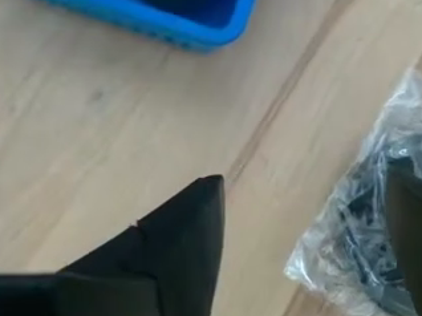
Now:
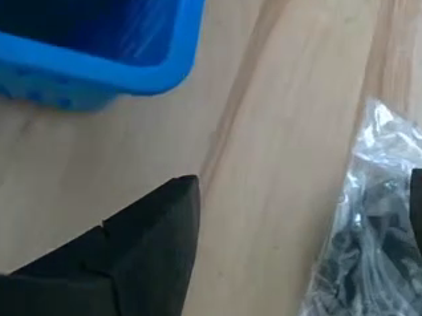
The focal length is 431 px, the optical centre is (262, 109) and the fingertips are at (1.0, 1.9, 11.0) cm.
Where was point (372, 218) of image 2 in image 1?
[388, 159]
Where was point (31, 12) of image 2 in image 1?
out of view
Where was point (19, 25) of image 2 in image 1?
out of view
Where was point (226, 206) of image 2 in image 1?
[285, 132]
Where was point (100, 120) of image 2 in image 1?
[210, 58]
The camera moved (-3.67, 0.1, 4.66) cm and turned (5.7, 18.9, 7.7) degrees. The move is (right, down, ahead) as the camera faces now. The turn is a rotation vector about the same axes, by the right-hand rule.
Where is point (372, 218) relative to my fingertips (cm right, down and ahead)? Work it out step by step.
Match in image 1: (388, 159)
Lens distortion: small
Corrected for the turn = (388, 159) rotated by (-5.7, -18.9, -7.7) degrees = (252, 193)
Parallax in x = 252 - 372 = -120 px
Pixels from centre = 252 - 262 = -10 px
Depth = (focal length * move right - pixels from centre * move ahead) / parallax = (431 * (-3.67) - (-10) * 4.66) / (-120) = (-1581.77 - (-46.6)) / (-120) = -1535.17 / (-120) = 12.8 cm
Right of the camera = (x - centre x) * depth / focal length = (372 - 262) * 12.8 / 431 = 3.3 cm
Down from the camera = (y - centre y) * depth / focal length = (218 - 109) * 12.8 / 431 = 3.2 cm
From the fingertips = (right, down, depth) - fingertips = (3.3, 3.2, 12.8) - (1.0, 1.9, 11.0) = (2.3, 1.3, 1.8) cm
Between the fingers? no
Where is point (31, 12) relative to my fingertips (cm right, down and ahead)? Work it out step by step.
Match in image 1: out of view, so can't triangulate
Depth by eye ~ 10.4 cm
Right of the camera = (x - centre x) * depth / focal length = (31 - 262) * 10.4 / 431 = -5.6 cm
Down from the camera = (y - centre y) * depth / focal length = (12 - 109) * 10.4 / 431 = -2.3 cm
From the fingertips = (right, down, depth) - fingertips = (-5.6, -2.3, 10.4) - (1.0, 1.9, 11.0) = (-6.6, -4.2, -0.6) cm
Between the fingers? no
